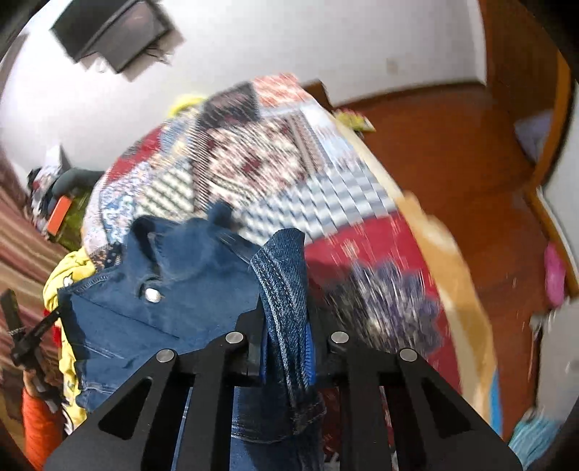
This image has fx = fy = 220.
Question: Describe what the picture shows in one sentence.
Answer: A black gripper pinches a fold of a dark blue garment lying on a bed with a patchwork-patterned cover, beside a reddish-brown floor.

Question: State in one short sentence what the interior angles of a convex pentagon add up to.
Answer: The interior angles of a convex pentagon add up to 540 degrees.

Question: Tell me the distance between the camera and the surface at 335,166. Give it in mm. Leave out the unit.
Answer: 299

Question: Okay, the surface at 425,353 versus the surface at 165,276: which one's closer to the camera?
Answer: surface at 425,353

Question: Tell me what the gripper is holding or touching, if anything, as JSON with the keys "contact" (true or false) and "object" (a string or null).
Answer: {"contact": true, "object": "dark blue garment"}

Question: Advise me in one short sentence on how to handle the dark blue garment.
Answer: Pinch a raised fold of the fabric and lift it slowly so it doesn't snag or drag the bedding along.

